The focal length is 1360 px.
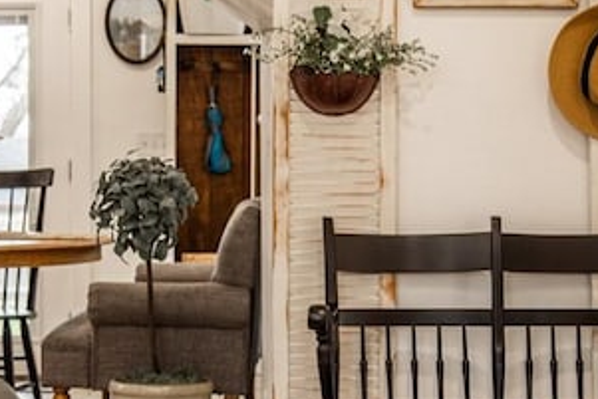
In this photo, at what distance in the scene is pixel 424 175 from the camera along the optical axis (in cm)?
368

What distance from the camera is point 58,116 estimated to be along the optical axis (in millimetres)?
6691

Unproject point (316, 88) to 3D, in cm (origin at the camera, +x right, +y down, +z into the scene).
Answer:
(5, -29, 358)

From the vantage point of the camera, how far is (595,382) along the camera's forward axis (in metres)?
3.67

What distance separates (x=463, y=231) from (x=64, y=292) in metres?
3.48

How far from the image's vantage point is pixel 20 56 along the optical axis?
22.1ft

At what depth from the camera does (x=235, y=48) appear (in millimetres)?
6820

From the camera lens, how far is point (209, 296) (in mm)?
4616

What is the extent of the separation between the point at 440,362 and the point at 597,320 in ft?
1.37

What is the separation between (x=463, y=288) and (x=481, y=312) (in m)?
0.16

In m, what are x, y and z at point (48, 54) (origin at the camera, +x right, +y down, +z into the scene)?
(-1.24, -0.72, 6.69)

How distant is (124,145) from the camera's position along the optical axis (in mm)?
6707

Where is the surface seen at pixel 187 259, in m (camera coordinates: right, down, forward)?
(-0.52, 0.28, 6.28)

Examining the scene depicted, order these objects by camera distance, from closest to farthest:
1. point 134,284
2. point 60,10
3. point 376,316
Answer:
point 376,316 → point 134,284 → point 60,10

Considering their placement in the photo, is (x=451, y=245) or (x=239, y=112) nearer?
(x=451, y=245)

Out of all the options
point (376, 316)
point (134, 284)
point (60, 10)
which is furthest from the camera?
point (60, 10)

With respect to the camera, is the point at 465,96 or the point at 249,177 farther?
the point at 249,177

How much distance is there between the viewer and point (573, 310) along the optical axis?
3531 mm

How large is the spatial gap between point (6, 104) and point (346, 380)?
11.8 feet

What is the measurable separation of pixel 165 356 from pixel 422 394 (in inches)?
50.0

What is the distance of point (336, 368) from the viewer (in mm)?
3306

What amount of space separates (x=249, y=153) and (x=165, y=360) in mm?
2384
